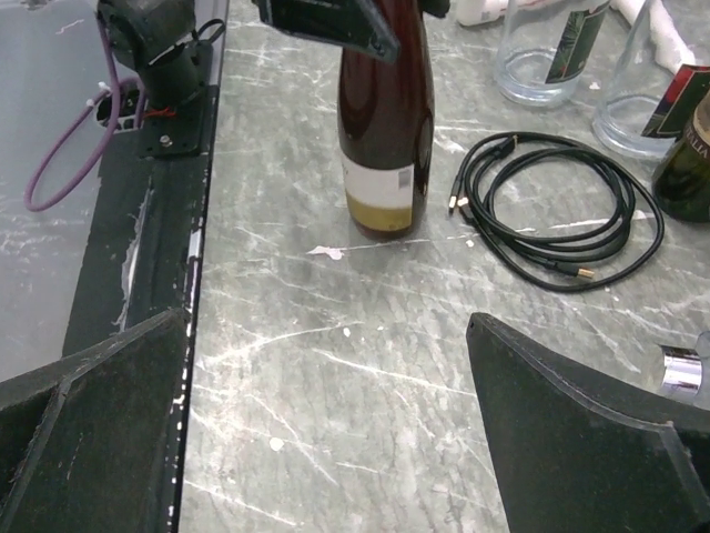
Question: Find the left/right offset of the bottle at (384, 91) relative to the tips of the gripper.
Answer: Right 0.033 metres.

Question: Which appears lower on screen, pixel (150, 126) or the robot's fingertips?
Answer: The robot's fingertips.

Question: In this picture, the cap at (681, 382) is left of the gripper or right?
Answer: Right.

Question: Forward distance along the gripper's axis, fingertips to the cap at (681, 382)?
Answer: 0.052 metres.

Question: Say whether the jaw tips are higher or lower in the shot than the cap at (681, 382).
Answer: Higher.

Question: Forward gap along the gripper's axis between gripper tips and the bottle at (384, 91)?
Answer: 0.213 metres.

